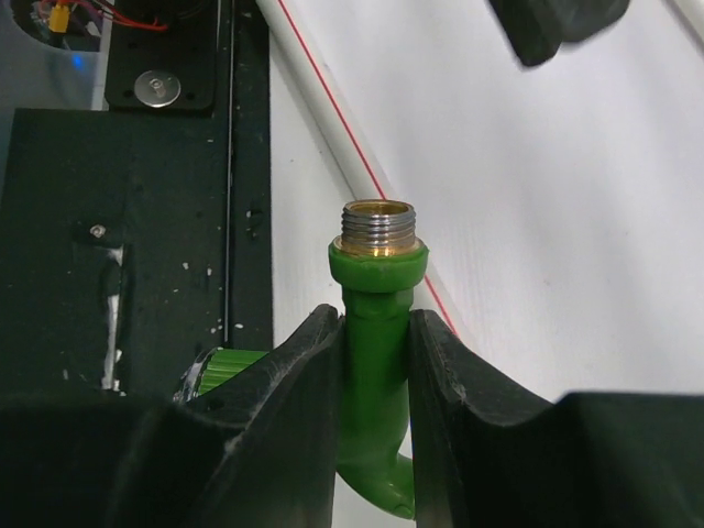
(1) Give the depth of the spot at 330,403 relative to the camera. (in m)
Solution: approximately 0.117 m
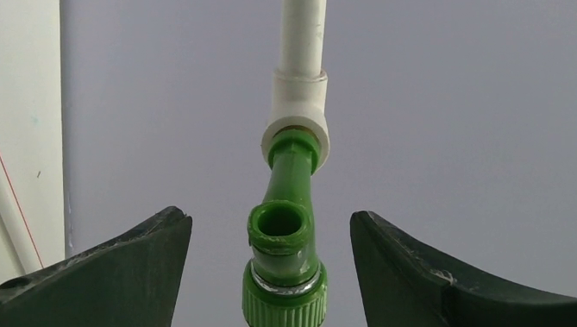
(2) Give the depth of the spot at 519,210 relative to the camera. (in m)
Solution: approximately 0.675 m
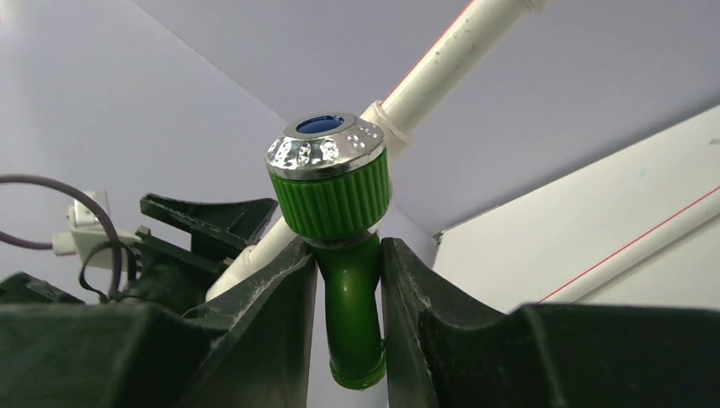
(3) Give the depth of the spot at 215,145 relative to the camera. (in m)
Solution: approximately 0.725 m
